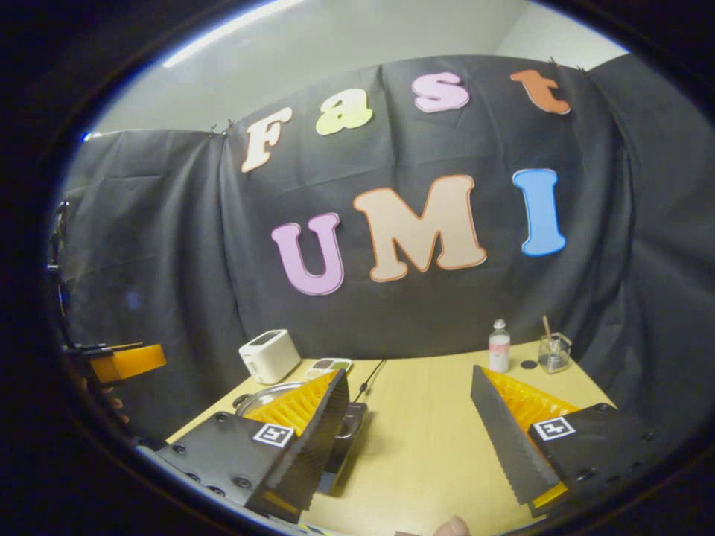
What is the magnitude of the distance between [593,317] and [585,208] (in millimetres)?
471

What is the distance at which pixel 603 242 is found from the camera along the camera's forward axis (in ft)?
1.606

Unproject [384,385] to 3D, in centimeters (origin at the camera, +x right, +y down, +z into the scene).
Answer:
(6.7, 40.2, 64.1)

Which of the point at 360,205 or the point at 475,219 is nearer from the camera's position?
the point at 475,219

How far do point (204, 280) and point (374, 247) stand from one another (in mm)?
700

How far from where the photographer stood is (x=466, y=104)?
575 millimetres

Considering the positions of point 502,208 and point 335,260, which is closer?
point 502,208

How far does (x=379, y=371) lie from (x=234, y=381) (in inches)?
27.27

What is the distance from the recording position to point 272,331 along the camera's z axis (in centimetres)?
88.0

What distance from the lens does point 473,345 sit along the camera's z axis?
0.702 m

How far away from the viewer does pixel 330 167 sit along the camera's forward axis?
0.749 m

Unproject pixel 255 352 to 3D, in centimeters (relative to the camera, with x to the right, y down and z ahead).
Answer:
(-33.8, 29.4, 67.1)

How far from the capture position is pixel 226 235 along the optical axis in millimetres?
923

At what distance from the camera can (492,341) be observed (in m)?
0.545

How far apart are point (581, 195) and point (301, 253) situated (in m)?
1.007

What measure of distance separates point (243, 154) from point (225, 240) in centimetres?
44.0

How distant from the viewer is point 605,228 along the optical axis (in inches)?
18.83

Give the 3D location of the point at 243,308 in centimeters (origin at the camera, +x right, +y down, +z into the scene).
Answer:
(-50.1, 18.9, 93.7)

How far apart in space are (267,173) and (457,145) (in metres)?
0.699

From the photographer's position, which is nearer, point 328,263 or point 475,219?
point 475,219

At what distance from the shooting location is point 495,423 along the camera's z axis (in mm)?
79
